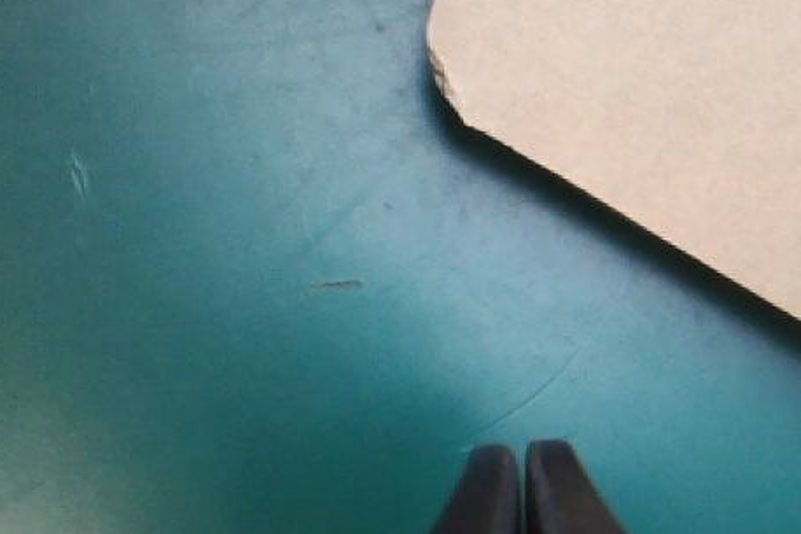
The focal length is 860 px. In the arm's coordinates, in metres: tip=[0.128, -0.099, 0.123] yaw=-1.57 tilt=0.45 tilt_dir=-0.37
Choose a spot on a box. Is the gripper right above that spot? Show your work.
Box: pixel (766, 98)
Where the gripper would land: (475, 452)
Offset right in the picture ≈ 0.064 m
Offset up in the picture ≈ 0.072 m
Picture right, in the arm's axes = (cos(yaw), sin(yaw)) = (cos(-1.57), sin(-1.57)) = (0.001, -1.000)
Picture up, in the arm's axes = (-sin(yaw), cos(yaw)) = (1.000, 0.001)
Move = offset right × picture right + offset up × picture up = 0.064 × (0.001, -1.000) + 0.072 × (1.000, 0.001) = (0.072, -0.064) m
Goal = tip + move = (0.128, -0.099) + (0.072, -0.064) = (0.200, -0.163) m
Distance to move = √(0.072² + (-0.064)²) = 0.096 m
Lined up (within 0.02 m)? 0.096 ≥ 0.02, so no
